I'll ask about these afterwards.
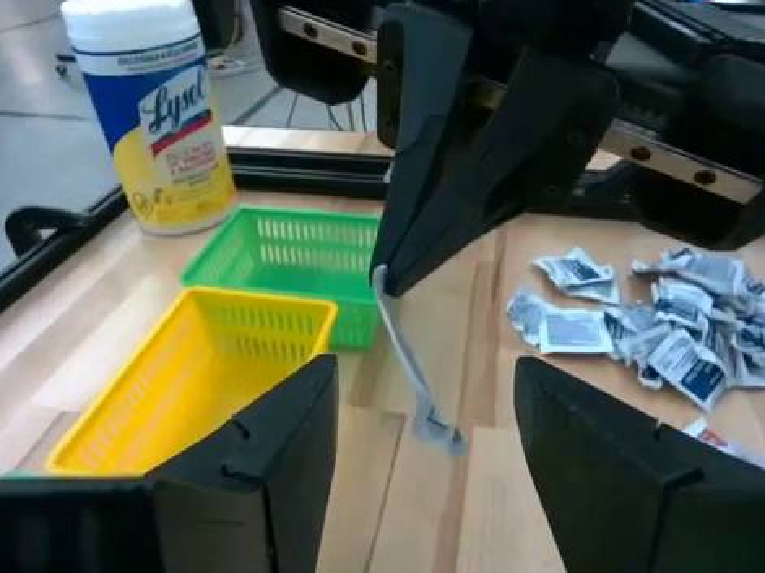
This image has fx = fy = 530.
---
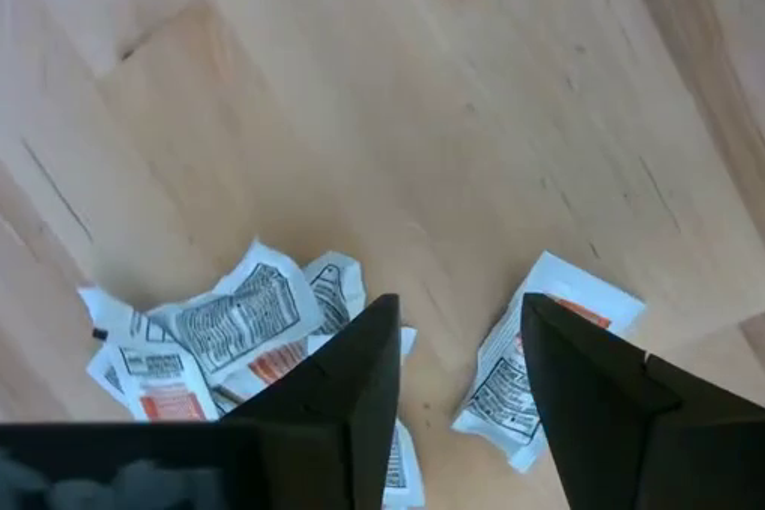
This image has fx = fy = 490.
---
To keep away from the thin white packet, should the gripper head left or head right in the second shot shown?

right

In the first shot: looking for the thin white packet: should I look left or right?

right

